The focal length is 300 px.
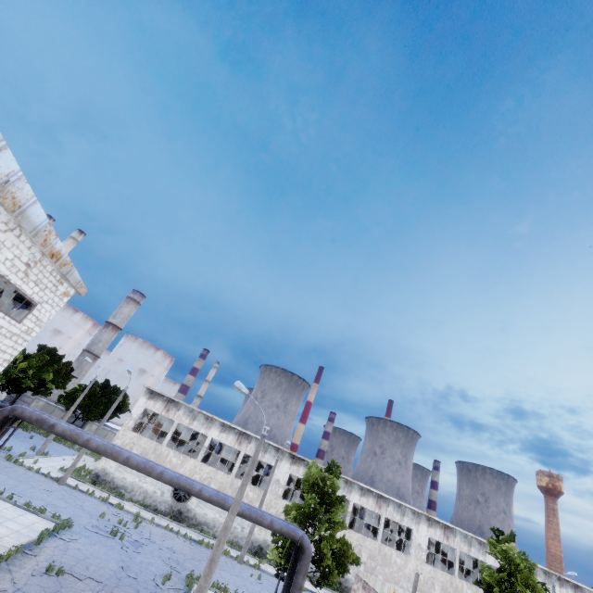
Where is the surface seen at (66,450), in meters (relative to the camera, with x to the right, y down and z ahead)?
(-29.99, 20.10, 38.62)

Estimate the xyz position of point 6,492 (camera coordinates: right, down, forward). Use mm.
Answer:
(-19073, 12909, 19531)

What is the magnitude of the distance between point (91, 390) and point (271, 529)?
44.3m

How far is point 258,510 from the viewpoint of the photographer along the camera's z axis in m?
16.5

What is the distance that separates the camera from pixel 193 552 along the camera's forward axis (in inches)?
932

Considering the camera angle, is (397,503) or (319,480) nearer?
(319,480)

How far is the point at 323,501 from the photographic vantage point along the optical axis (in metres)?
18.2

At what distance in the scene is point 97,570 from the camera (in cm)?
1545

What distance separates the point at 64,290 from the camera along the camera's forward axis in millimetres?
14539

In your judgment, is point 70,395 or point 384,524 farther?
point 384,524

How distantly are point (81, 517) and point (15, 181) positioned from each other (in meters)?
23.0

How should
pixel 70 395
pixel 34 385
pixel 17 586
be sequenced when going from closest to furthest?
pixel 17 586
pixel 34 385
pixel 70 395

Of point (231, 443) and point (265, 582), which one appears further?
point (231, 443)

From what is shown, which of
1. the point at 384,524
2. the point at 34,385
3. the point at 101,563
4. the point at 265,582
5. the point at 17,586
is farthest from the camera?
the point at 384,524

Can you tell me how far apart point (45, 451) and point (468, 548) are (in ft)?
165

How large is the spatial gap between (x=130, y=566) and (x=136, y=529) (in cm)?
674

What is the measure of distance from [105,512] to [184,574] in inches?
314

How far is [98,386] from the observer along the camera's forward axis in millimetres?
54094

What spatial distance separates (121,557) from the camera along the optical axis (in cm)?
1789

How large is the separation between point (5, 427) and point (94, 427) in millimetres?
39387

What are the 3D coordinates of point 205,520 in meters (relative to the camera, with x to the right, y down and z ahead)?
(-9.30, 22.79, 30.20)

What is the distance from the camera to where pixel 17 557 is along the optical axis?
1362cm

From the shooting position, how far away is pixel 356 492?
114ft
